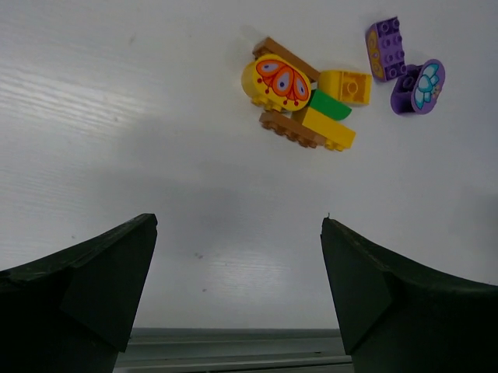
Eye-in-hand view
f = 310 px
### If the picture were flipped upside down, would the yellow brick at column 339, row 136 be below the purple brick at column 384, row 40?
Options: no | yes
no

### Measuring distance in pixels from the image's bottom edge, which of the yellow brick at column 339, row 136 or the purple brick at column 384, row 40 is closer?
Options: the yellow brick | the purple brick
the yellow brick

